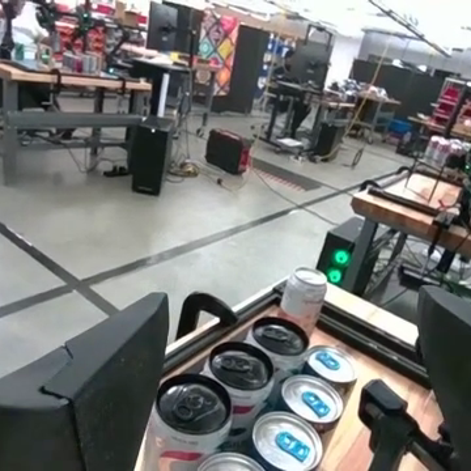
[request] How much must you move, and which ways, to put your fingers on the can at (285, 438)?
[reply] right: 21 millimeters; down: 189 millimeters; forward: 145 millimeters
